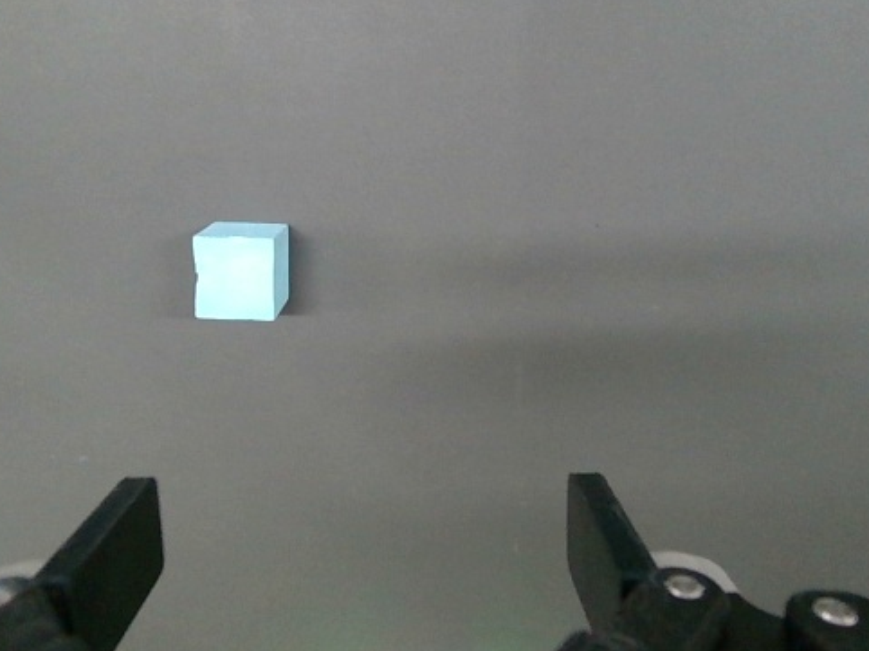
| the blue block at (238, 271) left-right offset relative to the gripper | Left: 4.5 in |
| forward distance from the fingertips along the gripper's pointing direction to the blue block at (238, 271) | 13.3 in |
